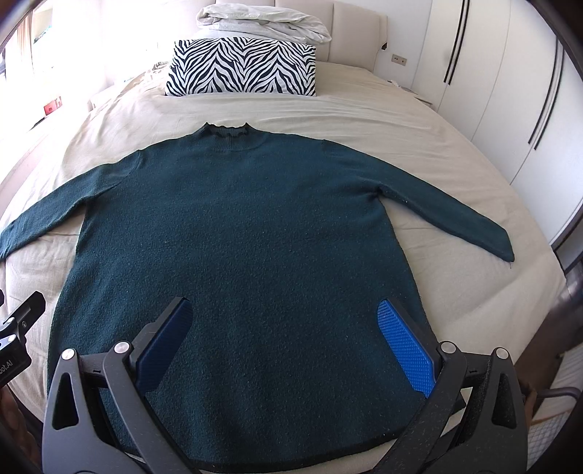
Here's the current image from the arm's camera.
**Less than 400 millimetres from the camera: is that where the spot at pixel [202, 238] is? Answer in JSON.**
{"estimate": true}

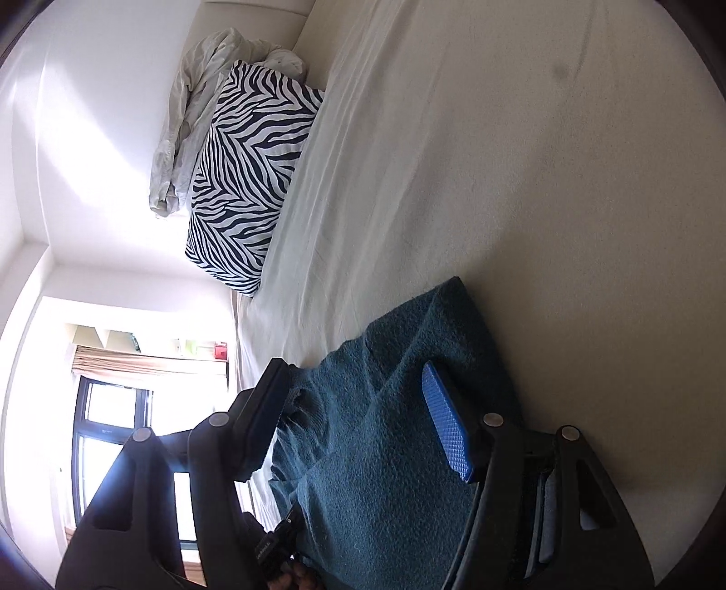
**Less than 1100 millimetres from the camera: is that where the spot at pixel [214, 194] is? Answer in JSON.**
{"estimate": true}

